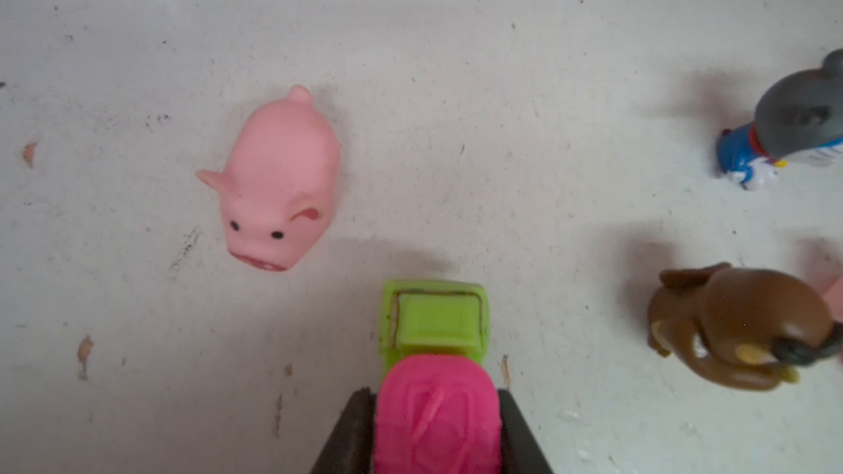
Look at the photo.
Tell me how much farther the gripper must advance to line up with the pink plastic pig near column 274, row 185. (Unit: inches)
Still 1.2 in.

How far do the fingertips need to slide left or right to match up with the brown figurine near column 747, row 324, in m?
Looks like 0.080 m right.

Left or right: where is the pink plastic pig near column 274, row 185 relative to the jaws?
I'm going with left.

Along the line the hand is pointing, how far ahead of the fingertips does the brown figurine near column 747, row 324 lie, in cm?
Looks like 0.9 cm.

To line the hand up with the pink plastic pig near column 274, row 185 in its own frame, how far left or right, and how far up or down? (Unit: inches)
Move the gripper 1.6 in left and 1.8 in up.

